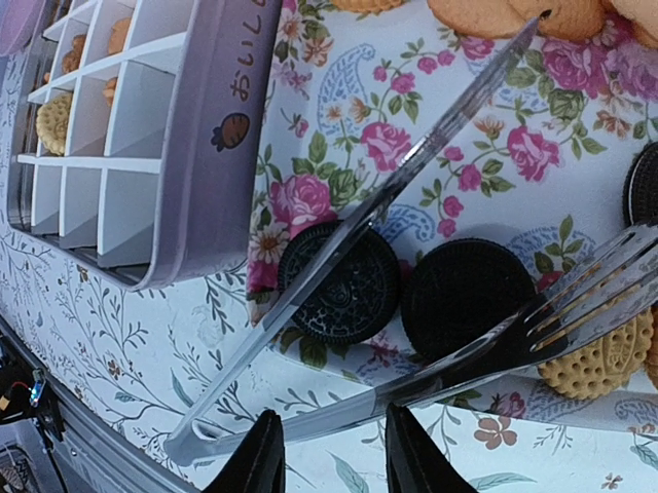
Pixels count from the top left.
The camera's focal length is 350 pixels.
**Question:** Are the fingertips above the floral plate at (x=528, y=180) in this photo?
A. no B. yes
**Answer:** A

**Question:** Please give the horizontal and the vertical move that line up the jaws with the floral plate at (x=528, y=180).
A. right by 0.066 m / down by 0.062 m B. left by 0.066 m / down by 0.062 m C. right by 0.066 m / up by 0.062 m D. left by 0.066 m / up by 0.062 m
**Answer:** C

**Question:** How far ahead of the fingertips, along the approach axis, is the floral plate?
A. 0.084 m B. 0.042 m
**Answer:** B

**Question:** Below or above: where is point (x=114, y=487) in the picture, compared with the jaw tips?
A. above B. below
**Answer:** B

